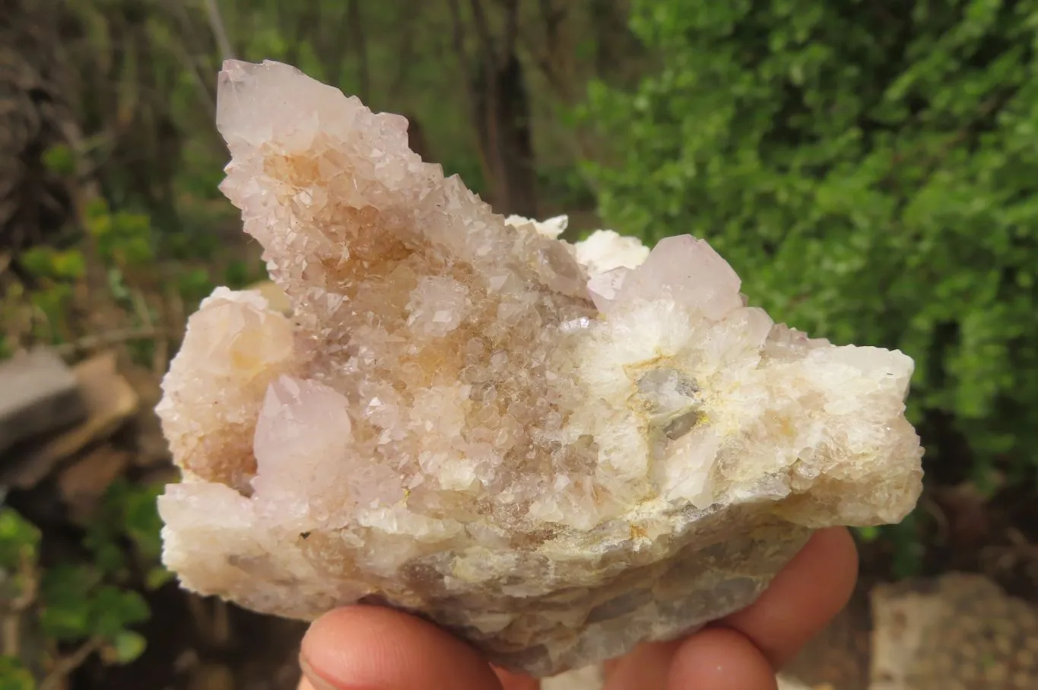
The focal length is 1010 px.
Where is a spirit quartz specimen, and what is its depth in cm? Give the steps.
Location: (496, 409)
Opposite edges: (190, 321), (896, 519)
Span in the image = sqrt((896 - 190)**2 + (519 - 321)**2) = 733 px
True span ~ 10.2 cm
Distance = focal length * true span / span in the image = 1010 * 10.2 / 733 = 14.1 cm
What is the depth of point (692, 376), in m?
0.140
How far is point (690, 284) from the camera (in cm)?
14.0
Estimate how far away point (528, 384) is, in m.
0.142
